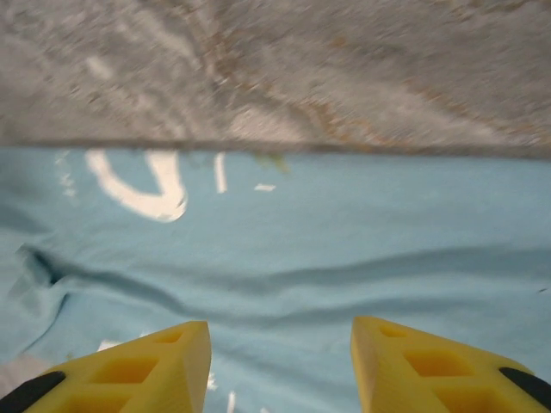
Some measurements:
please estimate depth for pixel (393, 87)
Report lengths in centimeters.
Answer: 17.9
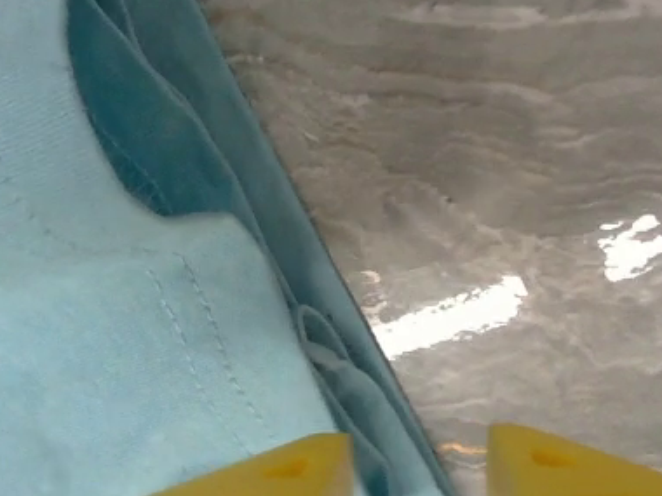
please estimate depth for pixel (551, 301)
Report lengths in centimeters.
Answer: 12.7
